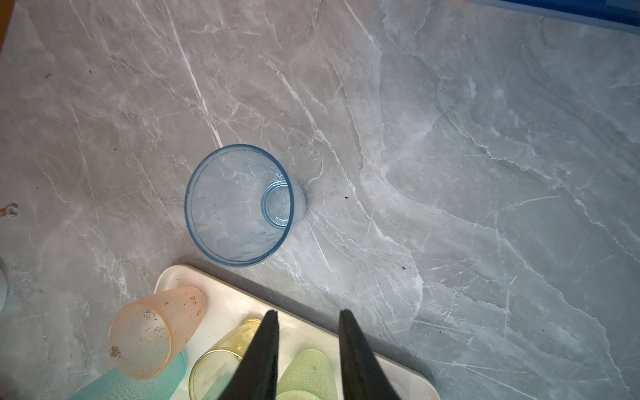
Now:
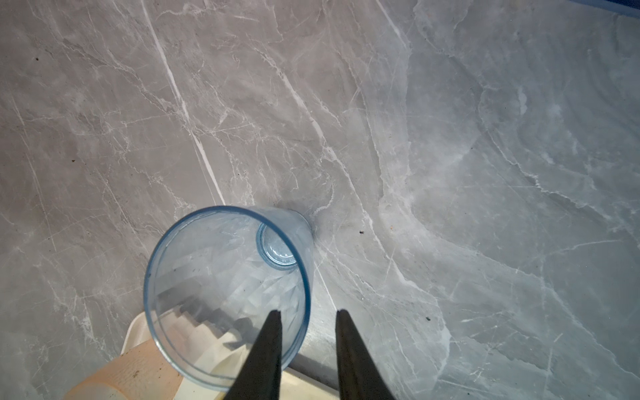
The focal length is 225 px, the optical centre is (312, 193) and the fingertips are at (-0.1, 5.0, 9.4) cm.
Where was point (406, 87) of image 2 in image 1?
[379, 81]
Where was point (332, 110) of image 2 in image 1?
[321, 101]
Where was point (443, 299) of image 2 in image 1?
[415, 250]
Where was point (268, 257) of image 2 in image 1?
[270, 219]
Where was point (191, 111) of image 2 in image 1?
[209, 106]
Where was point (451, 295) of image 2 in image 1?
[422, 247]
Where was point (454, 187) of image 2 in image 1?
[421, 157]
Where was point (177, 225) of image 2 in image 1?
[197, 169]
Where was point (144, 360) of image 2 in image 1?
[172, 296]
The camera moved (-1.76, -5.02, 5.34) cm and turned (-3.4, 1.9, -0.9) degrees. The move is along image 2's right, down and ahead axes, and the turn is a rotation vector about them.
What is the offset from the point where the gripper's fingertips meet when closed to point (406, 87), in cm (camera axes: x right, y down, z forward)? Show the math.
Same point in image 1: (379, 81)
Lens distortion: small
Without the rotation = (379, 81) rotated by (3.4, -1.9, 0.9) degrees = (375, 66)
Parallax in x = 375 − 406 = -31 px
Pixels from centre = 375 − 312 = 63 px
Depth = (focal length × move right − pixels from centre × move ahead) / parallax = (225 × (-1.76) − 63 × 5.34) / (-31) = (-396 − 336.42) / (-31) = -732.42 / (-31) = 23.6 cm
Right of the camera ≈ 9.9 cm
Down from the camera ≈ -10.4 cm
From the fingertips = (right, down, depth) − fingertips = (9.9, -10.4, 23.6) − (-0.1, 5.0, 9.4) = (10.0, -15.4, 14.2) cm
Would closing now pinch that exact spot? no
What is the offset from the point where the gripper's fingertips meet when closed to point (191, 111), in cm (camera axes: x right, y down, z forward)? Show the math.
Same point in image 1: (209, 106)
Lens distortion: small, but non-square pixels can throw off triangulation
Depth by eye ≈ 25.5 cm
Right of the camera ≈ -13.7 cm
Down from the camera ≈ -8.8 cm
From the fingertips = (right, down, depth) − fingertips = (-13.7, -8.8, 25.5) − (-0.1, 5.0, 9.4) = (-13.6, -13.8, 16.1) cm
Would closing now pinch that exact spot? no
